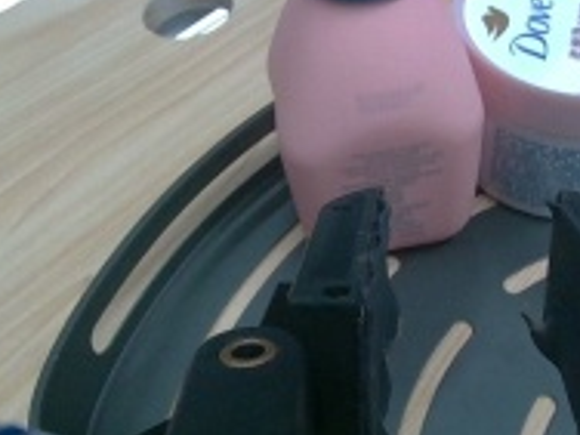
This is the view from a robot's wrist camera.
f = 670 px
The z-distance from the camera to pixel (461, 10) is 24.5 cm.
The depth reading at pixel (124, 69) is 36.7 cm.
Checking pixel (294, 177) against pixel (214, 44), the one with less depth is pixel (294, 177).
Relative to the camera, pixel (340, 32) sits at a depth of 19.3 cm.
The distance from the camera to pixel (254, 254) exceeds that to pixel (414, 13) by 8.7 cm.
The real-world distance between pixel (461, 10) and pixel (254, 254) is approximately 12.6 cm.
